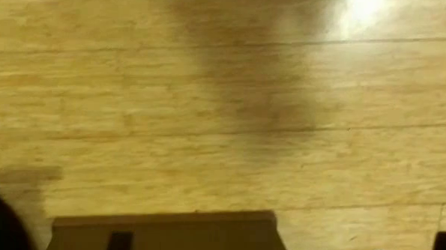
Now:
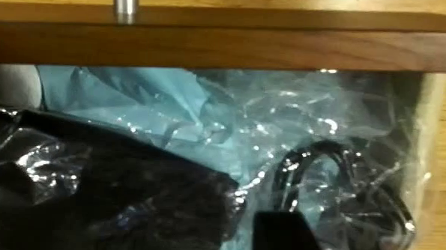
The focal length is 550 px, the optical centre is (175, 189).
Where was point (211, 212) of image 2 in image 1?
out of view
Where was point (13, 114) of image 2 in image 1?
out of view
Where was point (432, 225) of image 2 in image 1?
out of view
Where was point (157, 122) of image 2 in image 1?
out of view
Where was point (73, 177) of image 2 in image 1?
out of view
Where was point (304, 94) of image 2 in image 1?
out of view
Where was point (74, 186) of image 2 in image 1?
out of view
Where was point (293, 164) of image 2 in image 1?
out of view
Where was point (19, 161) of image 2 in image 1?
out of view
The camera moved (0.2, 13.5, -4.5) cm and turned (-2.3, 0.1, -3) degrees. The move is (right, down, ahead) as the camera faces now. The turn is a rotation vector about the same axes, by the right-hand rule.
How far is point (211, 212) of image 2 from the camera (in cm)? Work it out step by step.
In image 1: out of view, so can't triangulate
Depth ≈ 25.7 cm
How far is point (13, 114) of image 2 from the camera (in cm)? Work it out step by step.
In image 1: out of view, so can't triangulate
Depth ≈ 24.9 cm
